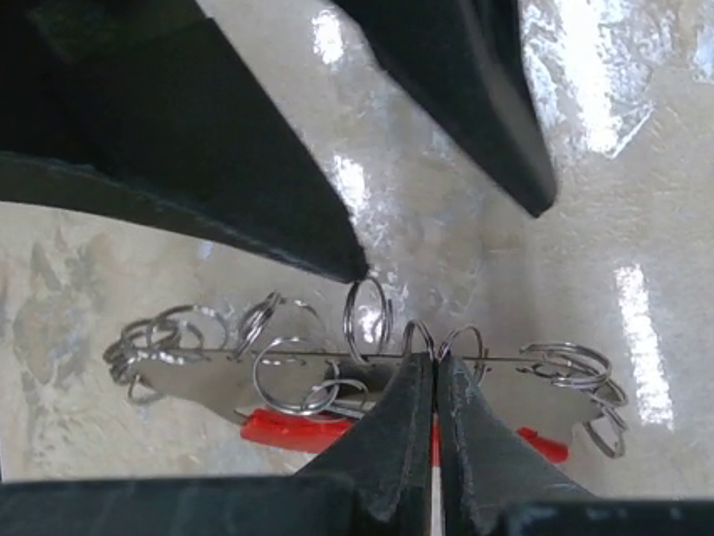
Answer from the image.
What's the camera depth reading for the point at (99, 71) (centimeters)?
12.0 centimetres

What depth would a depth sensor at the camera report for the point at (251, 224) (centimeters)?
13.7 centimetres

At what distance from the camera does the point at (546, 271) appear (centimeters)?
23.2 centimetres

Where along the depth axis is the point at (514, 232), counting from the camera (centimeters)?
23.7 centimetres

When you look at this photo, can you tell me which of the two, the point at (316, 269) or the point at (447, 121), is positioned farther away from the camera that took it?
the point at (316, 269)

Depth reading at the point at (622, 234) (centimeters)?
22.5 centimetres

